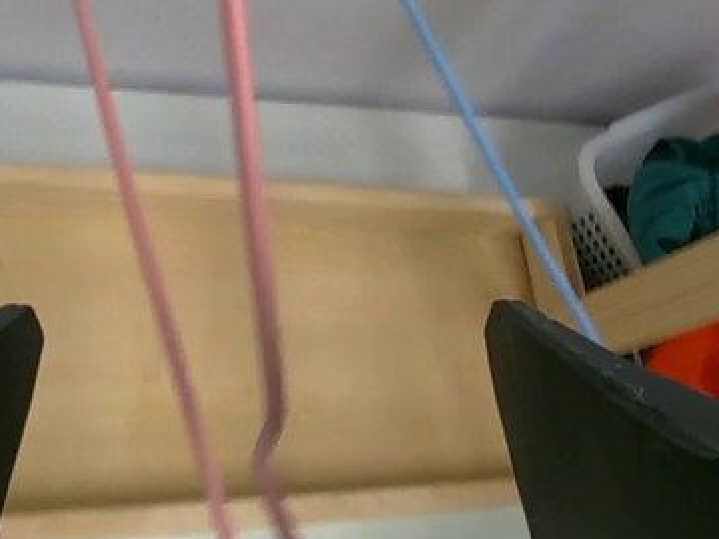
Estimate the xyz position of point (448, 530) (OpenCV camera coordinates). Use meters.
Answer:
(0.063, 0.187, 0.584)

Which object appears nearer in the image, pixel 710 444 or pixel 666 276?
pixel 710 444

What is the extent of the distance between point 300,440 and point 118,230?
20.0cm

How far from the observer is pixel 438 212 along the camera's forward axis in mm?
631

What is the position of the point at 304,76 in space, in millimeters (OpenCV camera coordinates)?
(-46, -163, 641)

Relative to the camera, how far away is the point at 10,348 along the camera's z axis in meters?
0.129

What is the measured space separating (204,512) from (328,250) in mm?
232

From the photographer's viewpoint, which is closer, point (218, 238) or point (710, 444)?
point (710, 444)

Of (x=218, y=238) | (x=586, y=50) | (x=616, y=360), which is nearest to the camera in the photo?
(x=616, y=360)

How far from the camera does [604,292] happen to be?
582 mm

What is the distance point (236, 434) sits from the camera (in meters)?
0.539

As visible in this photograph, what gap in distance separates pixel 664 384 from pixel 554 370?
0.018m

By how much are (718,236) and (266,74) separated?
0.350 m

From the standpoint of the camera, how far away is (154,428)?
517 mm

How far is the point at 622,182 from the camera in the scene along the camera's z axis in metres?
0.702

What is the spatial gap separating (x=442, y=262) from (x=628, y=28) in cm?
24.4

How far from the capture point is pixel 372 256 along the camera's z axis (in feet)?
2.080

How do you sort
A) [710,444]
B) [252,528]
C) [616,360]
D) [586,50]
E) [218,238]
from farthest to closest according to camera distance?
1. [586,50]
2. [218,238]
3. [252,528]
4. [616,360]
5. [710,444]

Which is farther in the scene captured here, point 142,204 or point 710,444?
point 142,204

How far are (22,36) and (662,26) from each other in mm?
507

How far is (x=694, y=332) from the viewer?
0.564 meters

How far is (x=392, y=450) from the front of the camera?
585 mm

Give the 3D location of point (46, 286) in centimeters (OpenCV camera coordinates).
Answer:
(-21.5, 1.1, 51.7)
